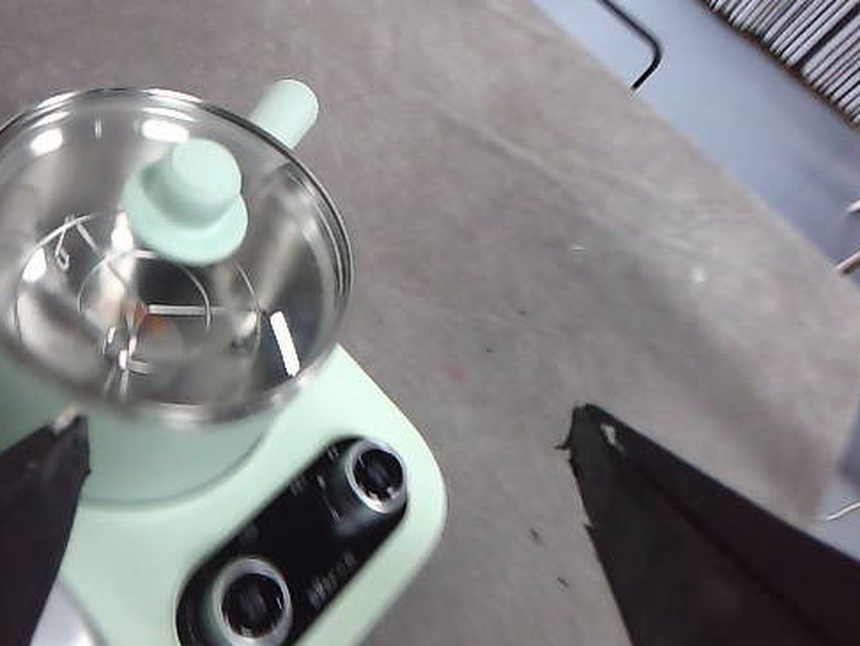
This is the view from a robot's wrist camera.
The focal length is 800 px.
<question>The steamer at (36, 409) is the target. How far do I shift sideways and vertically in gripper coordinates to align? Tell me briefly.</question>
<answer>Move the gripper 106 mm left and 87 mm down.</answer>
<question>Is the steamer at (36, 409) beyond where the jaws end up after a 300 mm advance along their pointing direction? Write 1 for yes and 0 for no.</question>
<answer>0</answer>
